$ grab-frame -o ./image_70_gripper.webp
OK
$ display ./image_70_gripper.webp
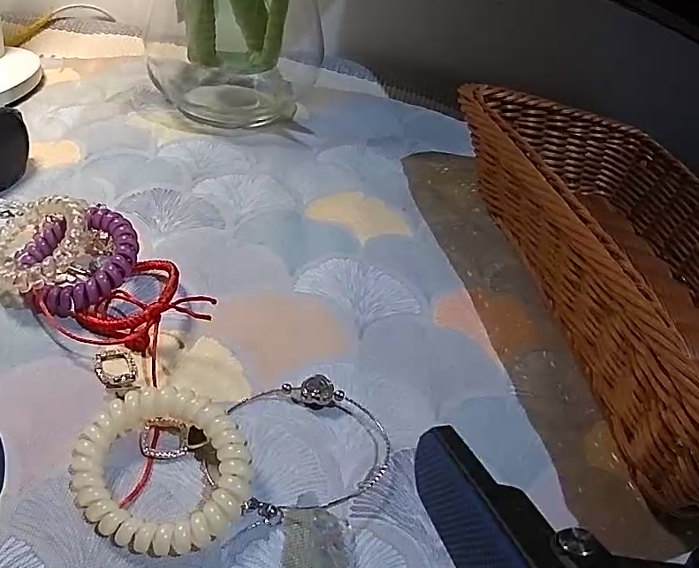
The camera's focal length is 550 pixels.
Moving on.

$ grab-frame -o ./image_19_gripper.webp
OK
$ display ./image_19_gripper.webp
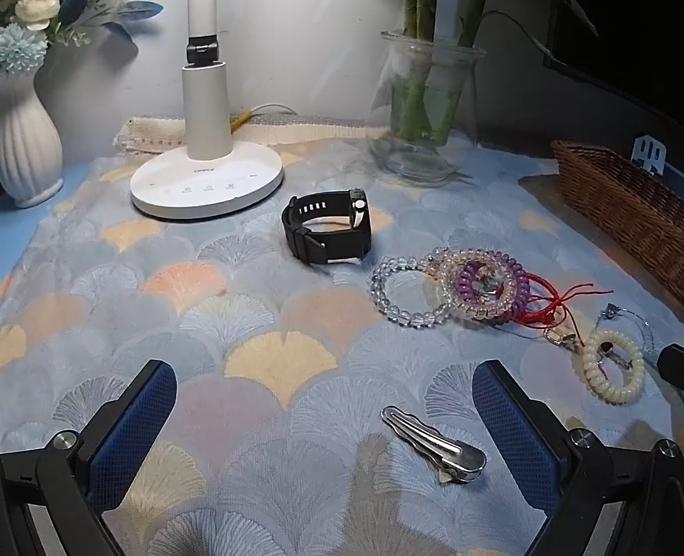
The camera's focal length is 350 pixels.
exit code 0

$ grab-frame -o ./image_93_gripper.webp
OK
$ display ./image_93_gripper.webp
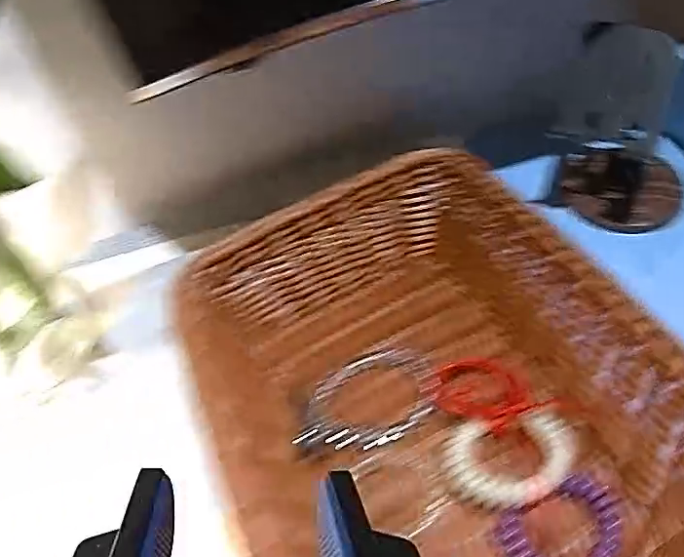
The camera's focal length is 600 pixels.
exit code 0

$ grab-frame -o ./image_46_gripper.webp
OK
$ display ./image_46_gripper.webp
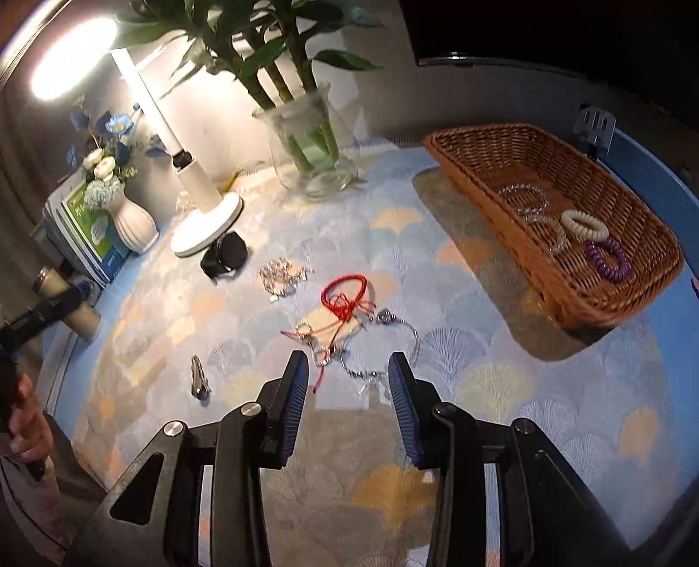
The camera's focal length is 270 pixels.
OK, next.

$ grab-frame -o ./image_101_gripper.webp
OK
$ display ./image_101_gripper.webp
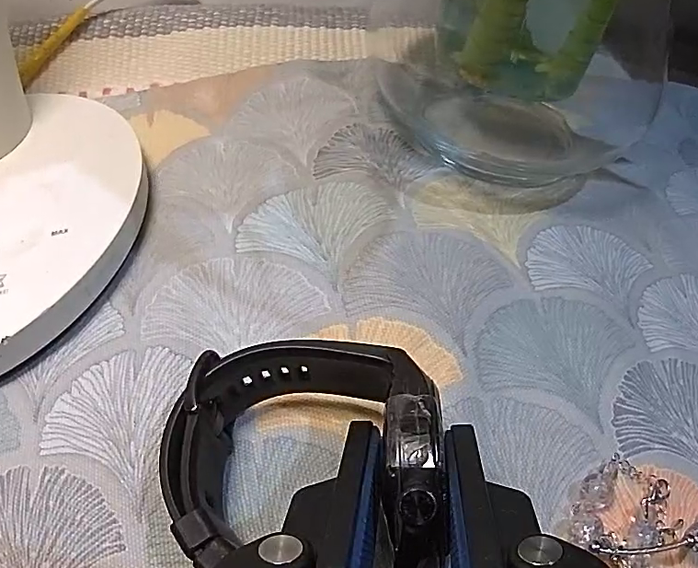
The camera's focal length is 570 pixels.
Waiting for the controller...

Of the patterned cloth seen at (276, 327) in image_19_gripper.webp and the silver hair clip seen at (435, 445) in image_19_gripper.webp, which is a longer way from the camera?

The patterned cloth

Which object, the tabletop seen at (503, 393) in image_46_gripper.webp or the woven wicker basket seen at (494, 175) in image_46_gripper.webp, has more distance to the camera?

The woven wicker basket

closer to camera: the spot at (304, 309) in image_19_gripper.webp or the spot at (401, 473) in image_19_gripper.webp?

The spot at (401, 473) in image_19_gripper.webp

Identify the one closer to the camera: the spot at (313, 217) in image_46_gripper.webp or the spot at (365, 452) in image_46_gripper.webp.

The spot at (365, 452) in image_46_gripper.webp

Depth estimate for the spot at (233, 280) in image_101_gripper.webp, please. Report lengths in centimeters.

18.4 cm

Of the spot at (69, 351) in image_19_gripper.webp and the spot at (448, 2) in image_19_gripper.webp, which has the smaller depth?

The spot at (69, 351) in image_19_gripper.webp

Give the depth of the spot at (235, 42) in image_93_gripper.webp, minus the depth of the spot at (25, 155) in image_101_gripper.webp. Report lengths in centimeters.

11.0 cm

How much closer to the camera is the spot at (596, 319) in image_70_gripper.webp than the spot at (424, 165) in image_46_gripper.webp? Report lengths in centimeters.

13.1 cm

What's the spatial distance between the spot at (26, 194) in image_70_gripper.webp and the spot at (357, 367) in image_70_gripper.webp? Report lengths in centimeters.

19.6 cm

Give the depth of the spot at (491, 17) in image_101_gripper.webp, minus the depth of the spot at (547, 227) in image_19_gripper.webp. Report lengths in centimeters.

-12.7 cm

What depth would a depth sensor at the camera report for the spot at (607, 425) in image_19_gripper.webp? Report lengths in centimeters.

15.2 cm

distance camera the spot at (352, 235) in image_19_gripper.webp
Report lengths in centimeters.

23.2 cm

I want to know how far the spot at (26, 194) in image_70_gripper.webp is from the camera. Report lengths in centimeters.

25.0 cm

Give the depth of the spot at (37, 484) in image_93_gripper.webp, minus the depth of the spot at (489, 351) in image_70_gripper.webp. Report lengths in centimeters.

10.0 cm

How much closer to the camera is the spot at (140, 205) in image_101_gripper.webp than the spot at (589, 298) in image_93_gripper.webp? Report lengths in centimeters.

6.8 cm

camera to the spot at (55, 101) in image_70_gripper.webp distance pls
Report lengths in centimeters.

34.6 cm

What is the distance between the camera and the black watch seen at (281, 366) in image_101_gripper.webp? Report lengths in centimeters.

14.4 cm

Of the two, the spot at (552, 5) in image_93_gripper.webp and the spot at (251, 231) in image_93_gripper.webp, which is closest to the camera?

The spot at (251, 231) in image_93_gripper.webp

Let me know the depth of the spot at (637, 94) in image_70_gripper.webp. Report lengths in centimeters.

46.5 cm

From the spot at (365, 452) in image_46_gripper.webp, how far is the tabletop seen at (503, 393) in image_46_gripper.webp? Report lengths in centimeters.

10.2 cm

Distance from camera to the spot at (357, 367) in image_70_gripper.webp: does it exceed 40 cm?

No

